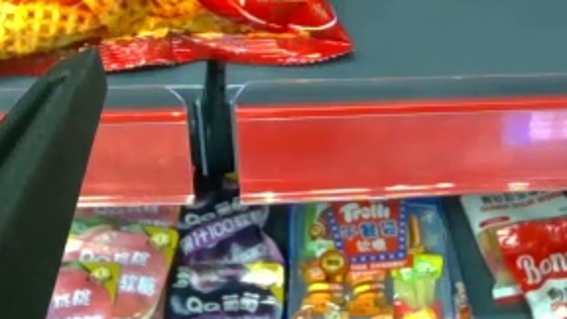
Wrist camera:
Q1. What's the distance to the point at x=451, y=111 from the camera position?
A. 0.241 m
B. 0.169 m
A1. A

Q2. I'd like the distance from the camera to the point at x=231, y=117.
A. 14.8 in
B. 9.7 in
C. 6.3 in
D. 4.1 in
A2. B

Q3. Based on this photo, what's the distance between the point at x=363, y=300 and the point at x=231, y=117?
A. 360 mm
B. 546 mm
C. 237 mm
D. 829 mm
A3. A

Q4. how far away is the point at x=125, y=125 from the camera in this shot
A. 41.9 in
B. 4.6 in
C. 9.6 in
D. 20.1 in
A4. C

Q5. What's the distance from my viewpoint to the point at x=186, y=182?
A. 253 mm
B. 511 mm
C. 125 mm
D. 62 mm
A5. A

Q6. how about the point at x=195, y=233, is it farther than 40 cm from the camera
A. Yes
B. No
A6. A

